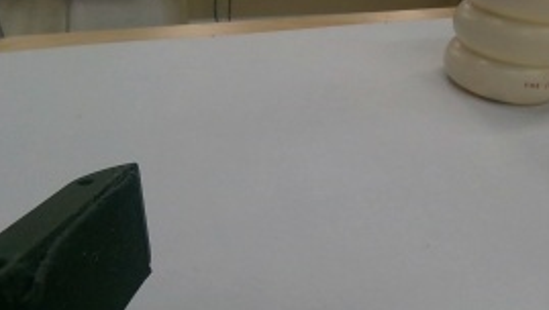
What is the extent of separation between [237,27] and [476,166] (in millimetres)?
337

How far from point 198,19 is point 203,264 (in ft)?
5.015

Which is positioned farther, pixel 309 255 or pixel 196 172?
pixel 196 172

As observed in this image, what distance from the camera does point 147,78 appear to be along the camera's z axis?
0.356 metres

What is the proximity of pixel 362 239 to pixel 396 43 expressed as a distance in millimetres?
292

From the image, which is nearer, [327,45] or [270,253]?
[270,253]

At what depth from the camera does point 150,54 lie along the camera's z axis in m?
0.398

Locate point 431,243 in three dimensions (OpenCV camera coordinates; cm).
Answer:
(7.7, 4.4, 21.0)

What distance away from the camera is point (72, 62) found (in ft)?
1.237

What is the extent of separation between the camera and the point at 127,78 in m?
0.354

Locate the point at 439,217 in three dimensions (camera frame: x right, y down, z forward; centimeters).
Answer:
(8.7, 3.3, 22.6)

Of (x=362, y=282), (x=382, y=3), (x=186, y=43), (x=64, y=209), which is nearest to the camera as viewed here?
(x=64, y=209)

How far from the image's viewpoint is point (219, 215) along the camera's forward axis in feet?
0.742

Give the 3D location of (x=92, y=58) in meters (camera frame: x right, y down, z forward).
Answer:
(-0.148, -0.079, 0.384)

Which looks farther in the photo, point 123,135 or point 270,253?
point 123,135

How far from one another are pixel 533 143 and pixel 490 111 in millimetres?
48

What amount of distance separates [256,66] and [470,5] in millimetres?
179

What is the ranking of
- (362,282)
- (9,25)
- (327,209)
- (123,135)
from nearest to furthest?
(362,282), (327,209), (123,135), (9,25)

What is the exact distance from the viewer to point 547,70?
1.039 feet

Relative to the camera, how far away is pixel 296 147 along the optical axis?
279mm

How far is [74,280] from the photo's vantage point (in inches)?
2.73

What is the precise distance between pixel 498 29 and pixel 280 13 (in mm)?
1430

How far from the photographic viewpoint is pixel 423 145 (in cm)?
28.4
